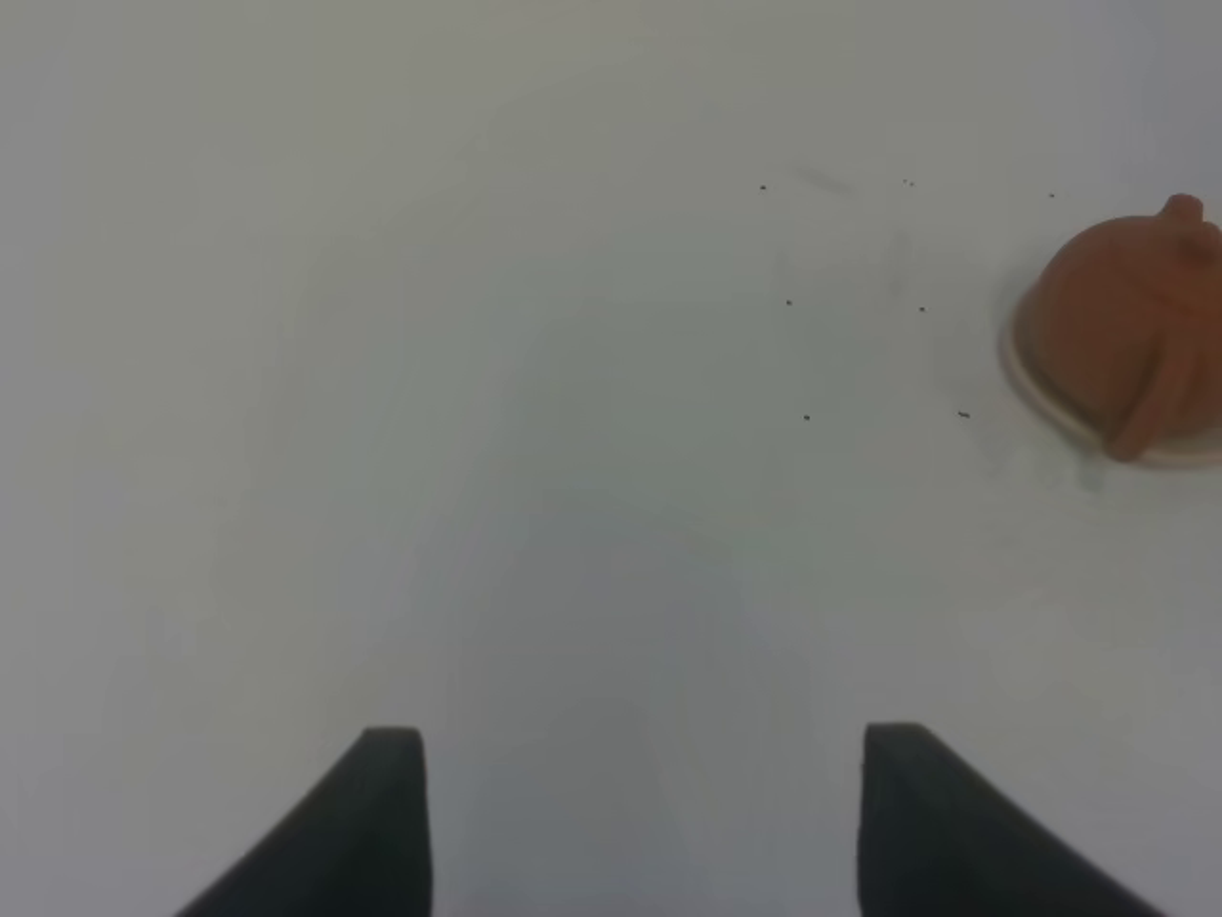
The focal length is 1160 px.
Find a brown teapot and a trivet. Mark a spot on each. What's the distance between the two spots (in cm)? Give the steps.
Brown teapot: pixel (1135, 325), depth: about 39.7 cm
Trivet: pixel (1041, 392), depth: about 42.0 cm
Difference across the image: about 3.1 cm
Depth difference = 42.0 - 39.7 = 2.3 cm
Straight-line distance = sqrt(difference across the image^2 + depth difference^2) = sqrt(3.1^2 + 2.3^2) = 3.9 cm
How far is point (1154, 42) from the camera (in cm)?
53.0
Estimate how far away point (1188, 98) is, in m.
0.511
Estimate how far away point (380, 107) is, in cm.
50.6
